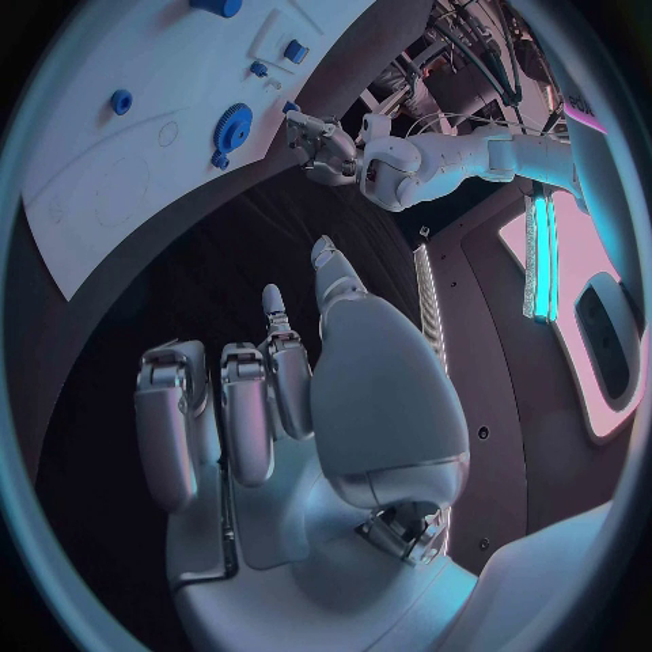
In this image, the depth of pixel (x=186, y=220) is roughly 0.24 meters.
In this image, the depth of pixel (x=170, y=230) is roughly 0.21 meters.
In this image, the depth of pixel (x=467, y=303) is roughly 1.52 meters.
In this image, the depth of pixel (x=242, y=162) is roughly 0.27 meters.
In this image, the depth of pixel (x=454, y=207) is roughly 2.26 meters.
